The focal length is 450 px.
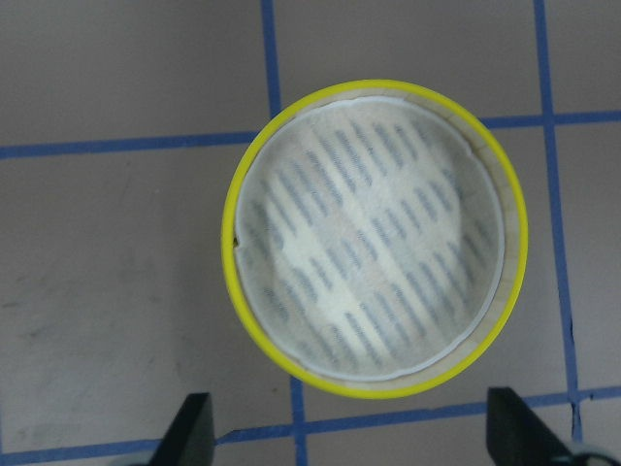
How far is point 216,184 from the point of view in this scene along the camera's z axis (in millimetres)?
369

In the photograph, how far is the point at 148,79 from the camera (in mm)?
365

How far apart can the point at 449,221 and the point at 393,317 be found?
9.0 cm

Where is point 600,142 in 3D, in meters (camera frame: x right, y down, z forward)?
(0.250, -0.077, 0.394)

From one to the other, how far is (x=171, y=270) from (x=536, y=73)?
35.4cm

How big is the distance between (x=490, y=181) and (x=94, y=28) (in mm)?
342

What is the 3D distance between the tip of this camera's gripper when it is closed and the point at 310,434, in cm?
23.6

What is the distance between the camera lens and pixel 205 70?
1.209 ft

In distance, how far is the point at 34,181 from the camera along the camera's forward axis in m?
0.36

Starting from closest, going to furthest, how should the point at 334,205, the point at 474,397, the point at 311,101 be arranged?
1. the point at 311,101
2. the point at 334,205
3. the point at 474,397

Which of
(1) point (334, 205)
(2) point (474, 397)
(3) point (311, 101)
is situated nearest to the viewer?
(3) point (311, 101)

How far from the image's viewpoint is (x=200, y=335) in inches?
14.33

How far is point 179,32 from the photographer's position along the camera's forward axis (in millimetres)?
367

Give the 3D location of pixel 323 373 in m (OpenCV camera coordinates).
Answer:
(0.005, 0.107, 0.335)

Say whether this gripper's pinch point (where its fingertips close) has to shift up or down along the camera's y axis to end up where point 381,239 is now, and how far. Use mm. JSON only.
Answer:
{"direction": "up", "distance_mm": 53}

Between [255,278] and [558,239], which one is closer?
[255,278]

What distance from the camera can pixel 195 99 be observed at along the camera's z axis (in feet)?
1.21

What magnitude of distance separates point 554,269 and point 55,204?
42.0 cm

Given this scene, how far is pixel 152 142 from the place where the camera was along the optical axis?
364 mm

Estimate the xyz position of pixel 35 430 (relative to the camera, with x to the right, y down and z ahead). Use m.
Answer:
(-0.222, 0.158, 0.351)

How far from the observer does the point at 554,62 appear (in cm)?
39.2

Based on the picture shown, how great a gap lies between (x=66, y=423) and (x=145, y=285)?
12.4 cm

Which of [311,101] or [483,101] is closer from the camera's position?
[311,101]

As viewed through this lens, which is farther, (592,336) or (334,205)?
(592,336)

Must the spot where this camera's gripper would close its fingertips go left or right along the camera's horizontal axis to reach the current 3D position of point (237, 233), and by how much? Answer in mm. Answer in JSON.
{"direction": "left", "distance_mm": 69}

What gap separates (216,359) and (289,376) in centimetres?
6.1

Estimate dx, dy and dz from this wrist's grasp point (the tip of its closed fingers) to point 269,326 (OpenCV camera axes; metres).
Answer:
(-0.047, 0.014, 0.182)
